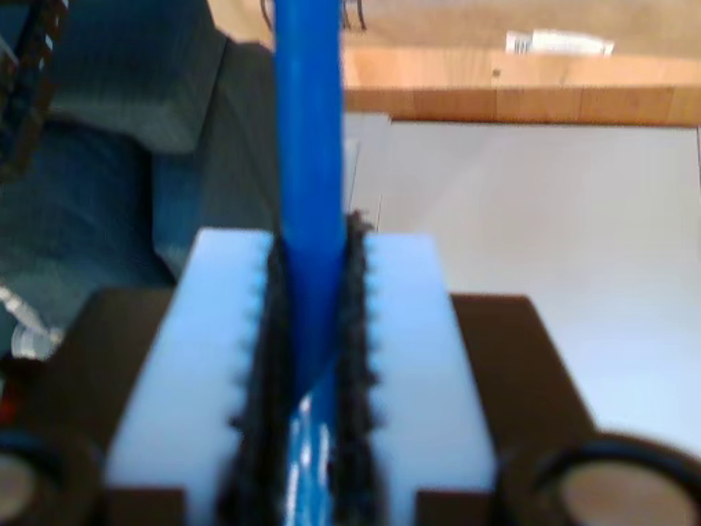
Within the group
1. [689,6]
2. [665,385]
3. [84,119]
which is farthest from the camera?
[665,385]

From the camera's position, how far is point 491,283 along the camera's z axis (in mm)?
1931

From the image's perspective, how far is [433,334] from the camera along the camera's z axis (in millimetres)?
86

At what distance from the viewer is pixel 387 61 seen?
2.633ft

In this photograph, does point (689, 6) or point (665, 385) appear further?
point (665, 385)

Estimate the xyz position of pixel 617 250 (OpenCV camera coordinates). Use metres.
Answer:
(0.601, -0.028, 1.912)

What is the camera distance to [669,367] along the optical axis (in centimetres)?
177.9

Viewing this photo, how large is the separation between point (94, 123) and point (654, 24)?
2.866ft

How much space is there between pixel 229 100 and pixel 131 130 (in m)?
0.237

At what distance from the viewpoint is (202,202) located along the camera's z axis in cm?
132.0

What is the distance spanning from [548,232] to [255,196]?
0.742 metres

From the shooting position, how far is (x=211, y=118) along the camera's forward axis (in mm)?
1362

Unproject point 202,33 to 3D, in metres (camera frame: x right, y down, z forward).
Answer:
(-0.231, -0.357, 1.309)

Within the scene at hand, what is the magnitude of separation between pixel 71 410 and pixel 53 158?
3.902ft

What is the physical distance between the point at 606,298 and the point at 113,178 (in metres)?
1.131

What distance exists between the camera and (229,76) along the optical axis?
1.432 m

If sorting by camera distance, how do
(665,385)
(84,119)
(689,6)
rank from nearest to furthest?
(689,6) < (84,119) < (665,385)

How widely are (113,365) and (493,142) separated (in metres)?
2.065

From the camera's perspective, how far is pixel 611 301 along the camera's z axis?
1.864 metres

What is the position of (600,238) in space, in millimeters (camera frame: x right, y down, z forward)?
(570, -57, 1933)

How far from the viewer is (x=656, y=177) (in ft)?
6.473

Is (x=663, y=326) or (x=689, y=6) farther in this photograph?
(x=663, y=326)
